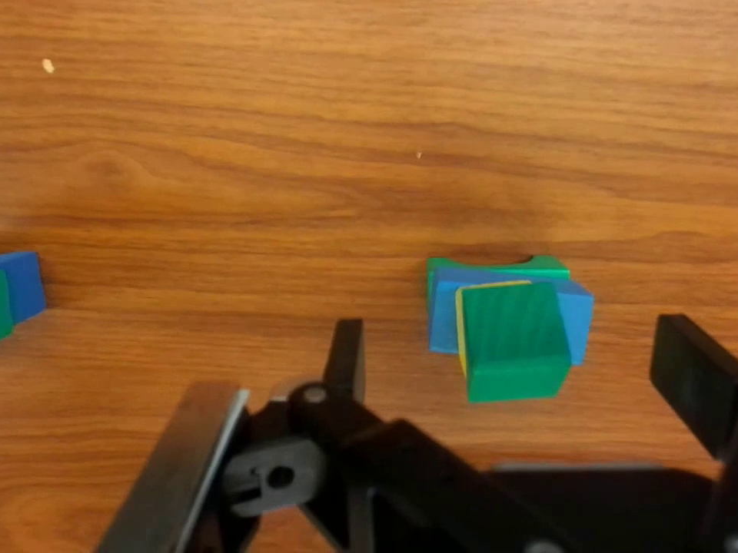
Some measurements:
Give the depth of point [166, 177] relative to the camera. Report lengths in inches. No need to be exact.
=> 10 in
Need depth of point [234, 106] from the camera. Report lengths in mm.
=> 254 mm
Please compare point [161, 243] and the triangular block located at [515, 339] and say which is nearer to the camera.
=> the triangular block located at [515, 339]
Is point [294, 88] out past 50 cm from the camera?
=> no
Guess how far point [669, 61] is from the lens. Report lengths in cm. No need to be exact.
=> 23 cm
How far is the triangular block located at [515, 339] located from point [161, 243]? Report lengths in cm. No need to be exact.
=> 18 cm
